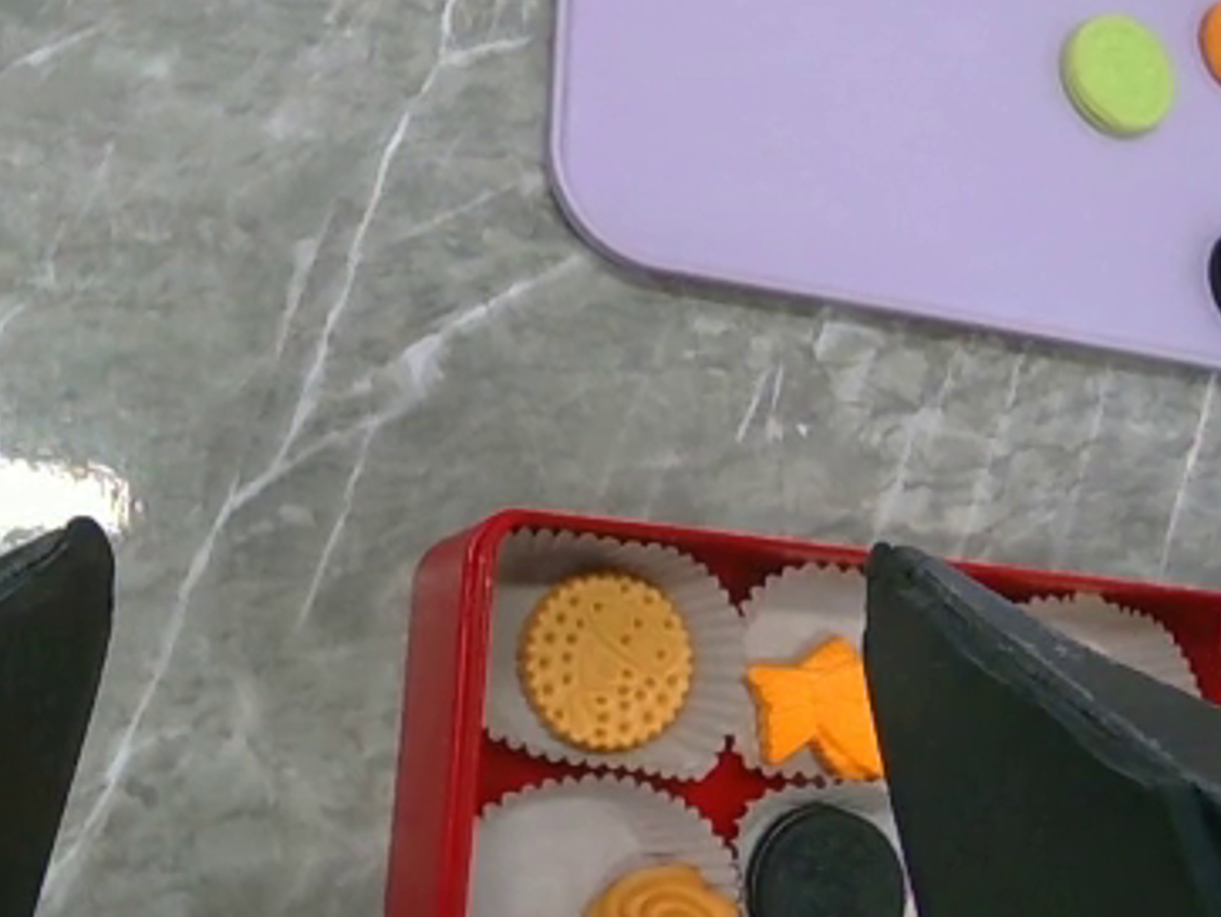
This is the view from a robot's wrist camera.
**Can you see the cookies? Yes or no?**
yes

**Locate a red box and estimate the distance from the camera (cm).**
(430, 874), 30.1 centimeters

